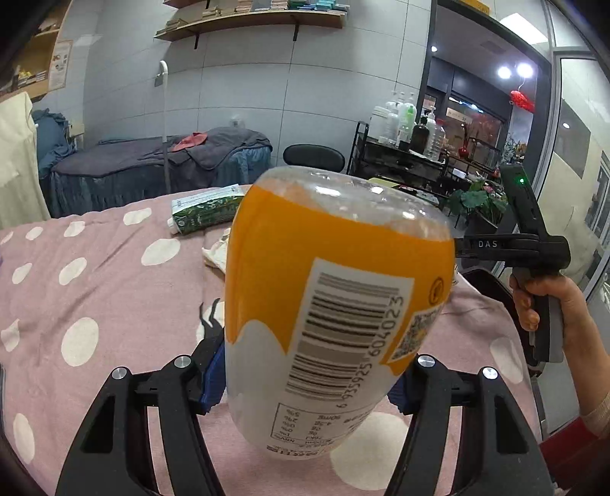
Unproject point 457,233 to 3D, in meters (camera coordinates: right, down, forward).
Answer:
(2.081, -0.313, 2.730)

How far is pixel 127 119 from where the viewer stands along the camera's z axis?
50.58 inches

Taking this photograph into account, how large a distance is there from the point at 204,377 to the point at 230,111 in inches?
60.53

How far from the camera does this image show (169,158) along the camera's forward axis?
0.678 metres

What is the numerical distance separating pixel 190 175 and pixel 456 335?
84.7 centimetres

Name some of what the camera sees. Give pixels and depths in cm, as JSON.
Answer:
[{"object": "orange-labelled drink bottle", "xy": [336, 298], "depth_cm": 5.0}]

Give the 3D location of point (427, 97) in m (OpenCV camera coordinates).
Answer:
(2.244, -2.917, 3.140)

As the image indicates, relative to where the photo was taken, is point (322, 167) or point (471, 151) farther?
point (471, 151)

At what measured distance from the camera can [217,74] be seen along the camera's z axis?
1.064m

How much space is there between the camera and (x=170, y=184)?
705 millimetres

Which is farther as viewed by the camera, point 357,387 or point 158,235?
point 158,235

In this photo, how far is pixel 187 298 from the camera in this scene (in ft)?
0.808

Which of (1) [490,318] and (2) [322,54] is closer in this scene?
(1) [490,318]

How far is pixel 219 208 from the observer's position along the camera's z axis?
1.141 ft

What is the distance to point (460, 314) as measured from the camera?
0.827 feet

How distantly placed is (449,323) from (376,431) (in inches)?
6.63

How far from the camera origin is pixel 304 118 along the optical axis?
117.2cm

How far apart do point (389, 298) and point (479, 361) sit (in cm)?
24.0
